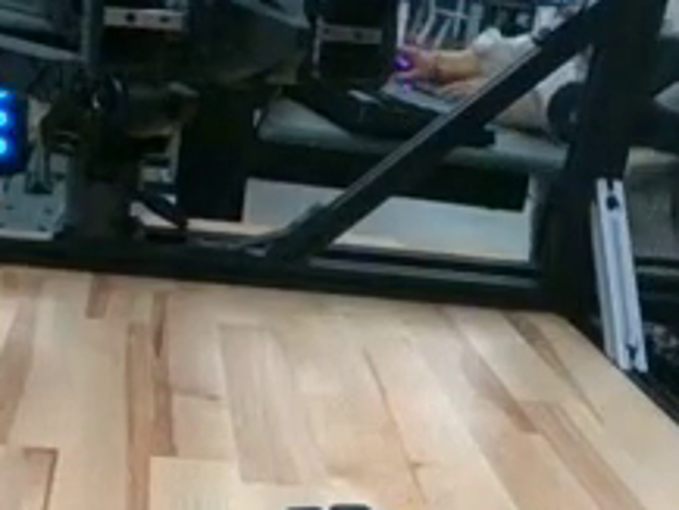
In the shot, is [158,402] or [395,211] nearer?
[158,402]

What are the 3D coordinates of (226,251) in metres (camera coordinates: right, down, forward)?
(-0.085, -0.001, 0.756)

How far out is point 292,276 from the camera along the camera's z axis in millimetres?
768

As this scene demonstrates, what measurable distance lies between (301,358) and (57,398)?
171 mm

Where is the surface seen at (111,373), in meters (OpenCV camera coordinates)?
(-0.131, 0.068, 0.565)

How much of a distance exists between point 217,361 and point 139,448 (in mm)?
130

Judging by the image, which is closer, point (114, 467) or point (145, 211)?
point (114, 467)

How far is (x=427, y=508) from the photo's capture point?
0.47 meters

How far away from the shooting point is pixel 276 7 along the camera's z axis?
583 millimetres

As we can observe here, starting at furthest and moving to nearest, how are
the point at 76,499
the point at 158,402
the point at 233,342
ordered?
the point at 233,342, the point at 158,402, the point at 76,499

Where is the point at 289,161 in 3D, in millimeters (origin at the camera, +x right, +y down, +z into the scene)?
(-56, -98, 1098)

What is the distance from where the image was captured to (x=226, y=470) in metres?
0.48

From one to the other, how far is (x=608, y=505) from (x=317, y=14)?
32.4 centimetres

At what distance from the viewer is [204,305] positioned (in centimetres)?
70.3

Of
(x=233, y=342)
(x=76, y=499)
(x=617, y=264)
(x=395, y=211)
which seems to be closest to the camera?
(x=76, y=499)

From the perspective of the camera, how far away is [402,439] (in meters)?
0.54

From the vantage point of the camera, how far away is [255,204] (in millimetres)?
1146

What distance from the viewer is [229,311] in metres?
0.70

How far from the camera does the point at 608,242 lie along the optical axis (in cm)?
77.1

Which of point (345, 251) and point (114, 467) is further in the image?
point (345, 251)

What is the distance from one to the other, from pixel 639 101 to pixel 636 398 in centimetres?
23.4

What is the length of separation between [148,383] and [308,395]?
92 mm

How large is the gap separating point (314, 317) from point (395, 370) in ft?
0.32
